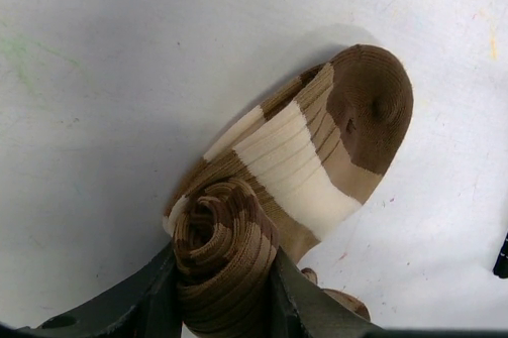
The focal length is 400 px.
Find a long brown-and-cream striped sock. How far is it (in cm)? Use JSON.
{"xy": [306, 157], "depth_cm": 14.4}
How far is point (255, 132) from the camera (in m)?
0.13
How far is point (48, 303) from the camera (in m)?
0.13
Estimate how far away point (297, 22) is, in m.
0.14
